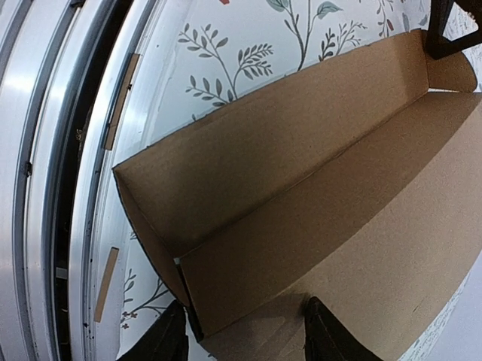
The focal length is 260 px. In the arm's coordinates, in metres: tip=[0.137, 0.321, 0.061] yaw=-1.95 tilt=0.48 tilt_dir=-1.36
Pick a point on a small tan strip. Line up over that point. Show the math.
Small tan strip: pixel (114, 251)
Where the gripper would land: (245, 311)
Offset right in the image ~ -0.053 m
Offset up in the image ~ 0.004 m
Image right, in the arm's axes = (cos(yaw), sin(yaw)) = (cos(-1.95), sin(-1.95)) = (-0.370, -0.929)
Image up, in the arm's axes = (-sin(yaw), cos(yaw)) = (0.929, -0.370)
Move = offset right * image right + offset up * image up = -0.053 * (-0.370, -0.929) + 0.004 * (0.929, -0.370) = (0.023, 0.048) m
Target = tip + move = (0.137, 0.321) + (0.023, 0.048) = (0.160, 0.369) m
Distance to move = sqrt(0.023**2 + 0.048**2) = 0.053 m
Lined up to begin with (within 0.02 m)? 0.053 >= 0.02, so no
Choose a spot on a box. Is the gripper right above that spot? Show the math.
Box: pixel (328, 187)
Where the gripper would land: (245, 311)
Offset right in the image ~ 0.063 m
Offset up in the image ~ 0.039 m
Image right, in the arm's axes = (cos(yaw), sin(yaw)) = (cos(-1.95), sin(-1.95)) = (-0.370, -0.929)
Image up, in the arm's axes = (-sin(yaw), cos(yaw)) = (0.929, -0.370)
Move = offset right * image right + offset up * image up = 0.063 * (-0.370, -0.929) + 0.039 * (0.929, -0.370) = (0.013, -0.073) m
Target = tip + move = (0.137, 0.321) + (0.013, -0.073) = (0.150, 0.248) m
Distance to move = sqrt(0.013**2 + (-0.073)**2) = 0.074 m
Lined up (within 0.02 m)? 0.074 >= 0.02, so no
